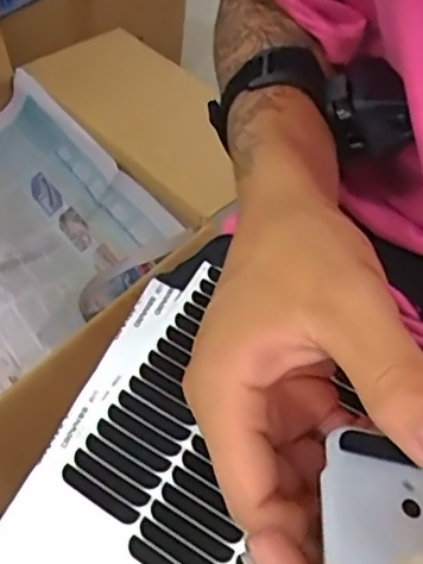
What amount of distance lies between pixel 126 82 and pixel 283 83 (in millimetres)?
706

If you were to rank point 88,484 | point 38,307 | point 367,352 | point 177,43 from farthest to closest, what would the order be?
point 177,43 > point 38,307 > point 88,484 > point 367,352

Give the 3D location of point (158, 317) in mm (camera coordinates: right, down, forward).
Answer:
(-29, 18, 355)

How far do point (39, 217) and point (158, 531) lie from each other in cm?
60.4

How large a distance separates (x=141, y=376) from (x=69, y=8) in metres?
0.792

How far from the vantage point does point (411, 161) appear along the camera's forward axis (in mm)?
356

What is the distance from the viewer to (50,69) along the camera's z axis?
83.8 cm

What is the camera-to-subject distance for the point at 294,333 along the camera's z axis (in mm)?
225

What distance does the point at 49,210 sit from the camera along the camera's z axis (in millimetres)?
828

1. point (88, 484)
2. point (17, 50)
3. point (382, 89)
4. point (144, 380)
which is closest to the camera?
point (88, 484)

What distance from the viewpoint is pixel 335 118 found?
34.1 cm

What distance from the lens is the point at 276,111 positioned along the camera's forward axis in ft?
1.016

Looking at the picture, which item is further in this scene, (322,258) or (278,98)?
(278,98)

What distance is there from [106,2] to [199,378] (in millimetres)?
922

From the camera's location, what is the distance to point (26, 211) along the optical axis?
0.821m

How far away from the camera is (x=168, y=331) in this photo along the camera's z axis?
347 millimetres

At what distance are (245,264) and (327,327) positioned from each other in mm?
40

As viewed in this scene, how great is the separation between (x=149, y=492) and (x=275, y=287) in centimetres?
12.2

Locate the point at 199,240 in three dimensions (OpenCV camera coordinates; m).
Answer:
(-0.014, -0.043, 0.695)

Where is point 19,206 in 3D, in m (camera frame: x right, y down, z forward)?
(-0.244, -0.095, 0.817)

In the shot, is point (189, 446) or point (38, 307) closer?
point (189, 446)

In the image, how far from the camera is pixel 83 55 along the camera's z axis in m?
0.895

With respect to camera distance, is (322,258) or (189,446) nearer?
(322,258)
